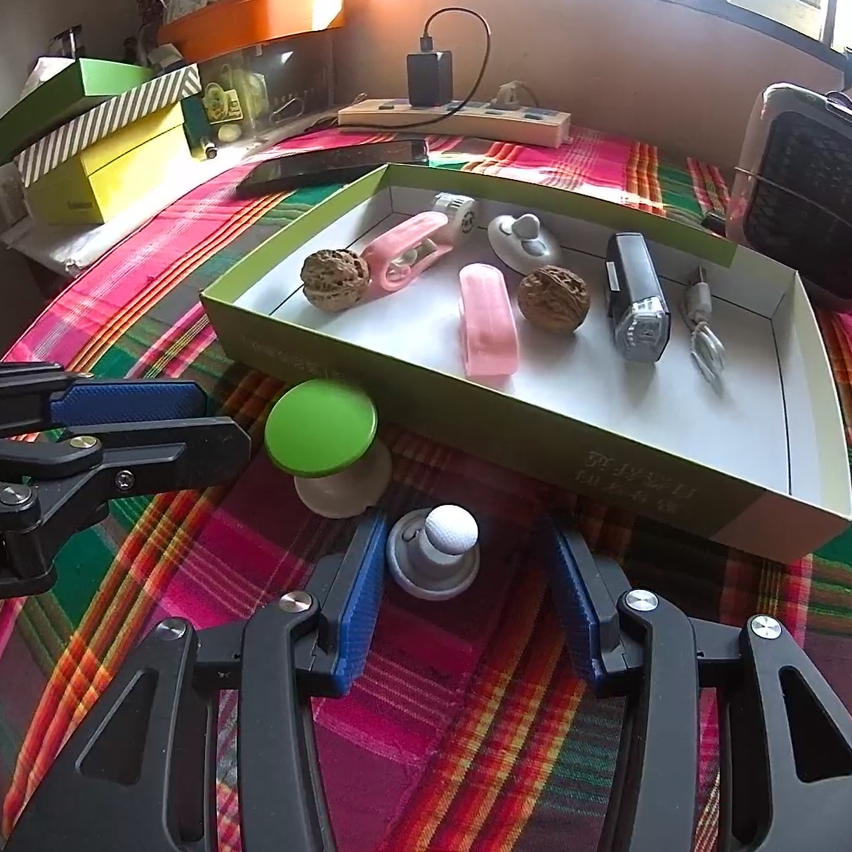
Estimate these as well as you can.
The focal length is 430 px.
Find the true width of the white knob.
approx. 1.2 centimetres
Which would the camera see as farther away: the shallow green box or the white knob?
the shallow green box
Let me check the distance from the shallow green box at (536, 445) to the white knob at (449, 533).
approx. 3.8 centimetres
